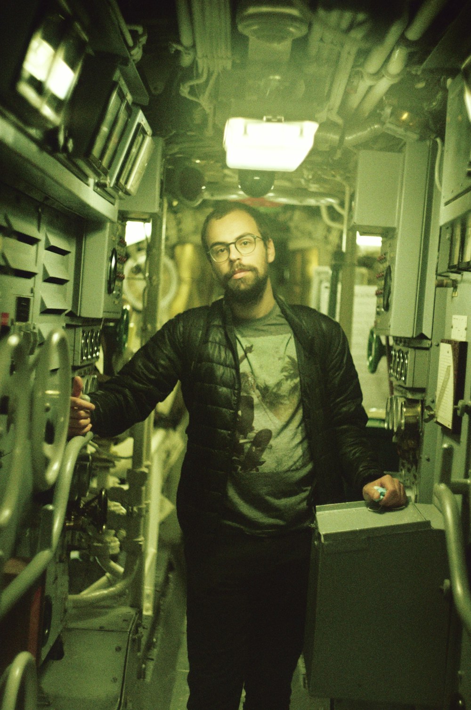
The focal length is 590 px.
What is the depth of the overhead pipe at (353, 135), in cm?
314.8
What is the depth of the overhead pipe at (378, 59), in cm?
226.8
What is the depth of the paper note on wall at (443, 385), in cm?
251.2
